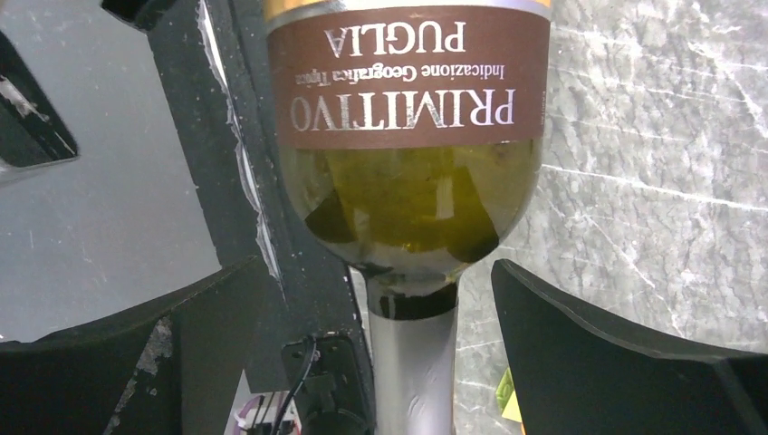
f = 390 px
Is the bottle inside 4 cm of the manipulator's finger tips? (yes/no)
No
